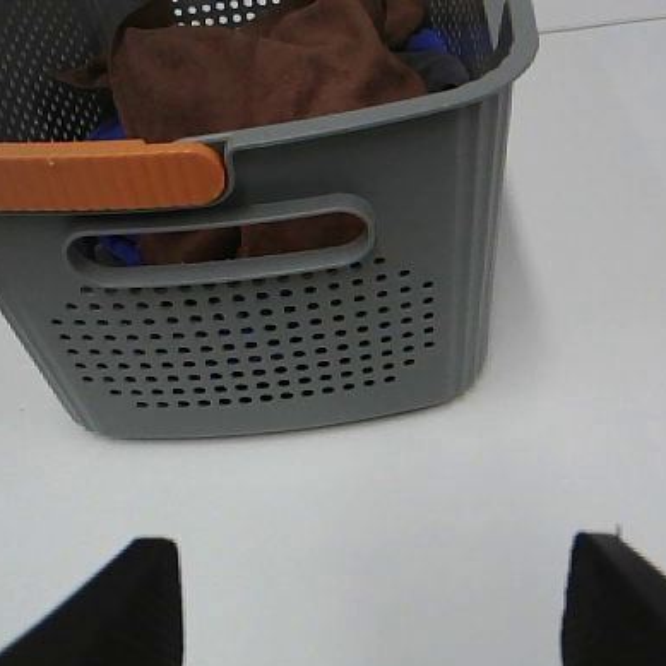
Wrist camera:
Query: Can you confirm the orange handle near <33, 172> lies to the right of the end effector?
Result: no
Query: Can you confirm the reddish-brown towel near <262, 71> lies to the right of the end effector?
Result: no
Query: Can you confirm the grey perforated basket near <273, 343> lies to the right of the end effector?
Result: no
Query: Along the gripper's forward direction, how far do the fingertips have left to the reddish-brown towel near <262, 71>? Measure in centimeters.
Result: 33.8 cm
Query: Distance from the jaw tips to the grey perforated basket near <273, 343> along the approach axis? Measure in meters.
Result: 0.264 m
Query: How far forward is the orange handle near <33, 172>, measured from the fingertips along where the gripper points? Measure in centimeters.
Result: 20.1 cm
